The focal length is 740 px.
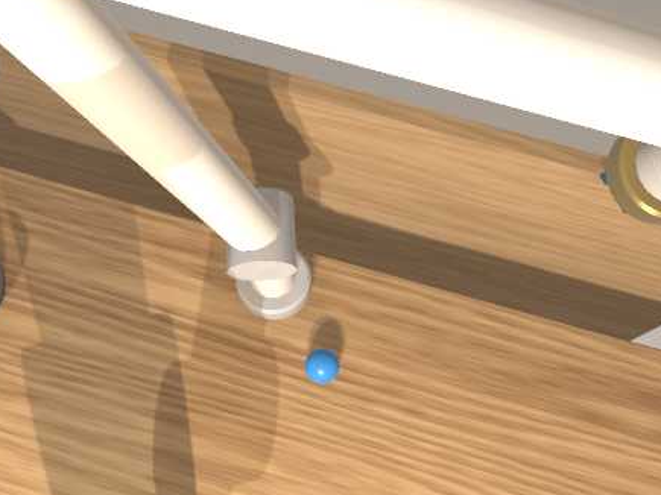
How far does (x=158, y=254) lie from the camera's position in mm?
914

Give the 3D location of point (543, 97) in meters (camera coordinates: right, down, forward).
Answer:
(0.096, -0.067, 0.333)

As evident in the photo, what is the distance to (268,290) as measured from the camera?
82.9 centimetres

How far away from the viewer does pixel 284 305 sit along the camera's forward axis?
0.856 metres

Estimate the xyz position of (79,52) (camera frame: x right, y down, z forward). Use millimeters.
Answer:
(-127, -99, 384)

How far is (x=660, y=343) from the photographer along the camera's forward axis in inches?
65.68

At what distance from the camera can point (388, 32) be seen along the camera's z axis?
312 millimetres

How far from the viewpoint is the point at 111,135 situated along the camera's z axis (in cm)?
46.3

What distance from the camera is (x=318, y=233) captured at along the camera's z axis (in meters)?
1.092

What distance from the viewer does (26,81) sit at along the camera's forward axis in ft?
2.890

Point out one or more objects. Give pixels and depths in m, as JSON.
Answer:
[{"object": "ball", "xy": [322, 365], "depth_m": 0.830}]
